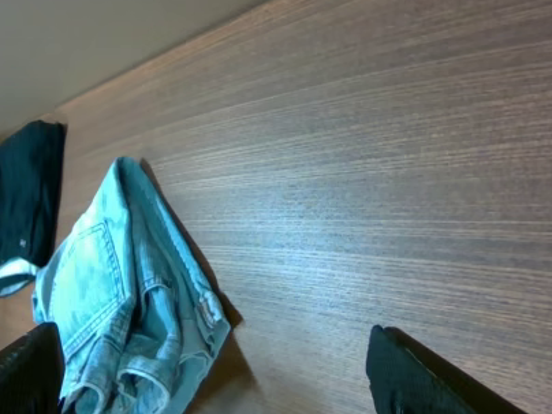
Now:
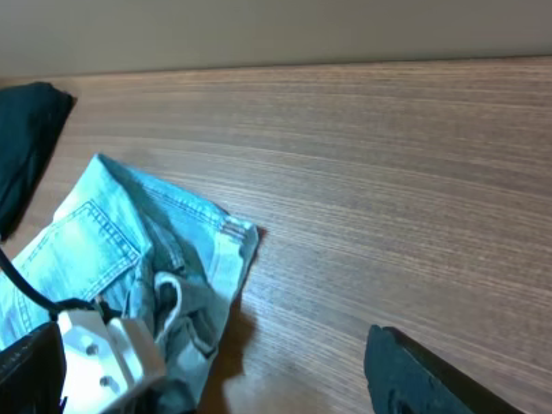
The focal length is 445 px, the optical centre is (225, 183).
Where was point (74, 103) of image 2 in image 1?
[65, 129]
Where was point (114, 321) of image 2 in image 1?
moved
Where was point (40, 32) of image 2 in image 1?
[10, 76]
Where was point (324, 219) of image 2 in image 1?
[290, 152]
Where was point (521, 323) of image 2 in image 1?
[484, 184]
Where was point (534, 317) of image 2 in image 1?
[496, 174]
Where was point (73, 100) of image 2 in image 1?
[63, 127]
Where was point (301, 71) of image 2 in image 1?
[237, 22]
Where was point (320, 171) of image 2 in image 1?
[276, 109]
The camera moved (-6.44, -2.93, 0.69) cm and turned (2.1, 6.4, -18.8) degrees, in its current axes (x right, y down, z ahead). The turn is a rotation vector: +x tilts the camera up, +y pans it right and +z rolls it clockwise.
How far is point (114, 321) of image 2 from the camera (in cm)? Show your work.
In image 1: it moved, so can't triangulate
Depth by eye ~ 26.0 cm
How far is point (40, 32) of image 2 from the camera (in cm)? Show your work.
In image 1: (10, 76)
Lens distortion: small
Corrected for the turn = (10, 76) rotated by (-2.1, -6.4, 18.8) degrees = (-4, 13)
Parallax in x = -4 - 40 = -44 px
Pixels from centre = -4 - 225 = -229 px
Depth = (focal length * move right - pixels from centre * move ahead) / parallax = (445 * (-6.44) - (-229) * 0.69) / (-44) = (-2865.8 - (-158.01)) / (-44) = -2707.79 / (-44) = 61.5 cm
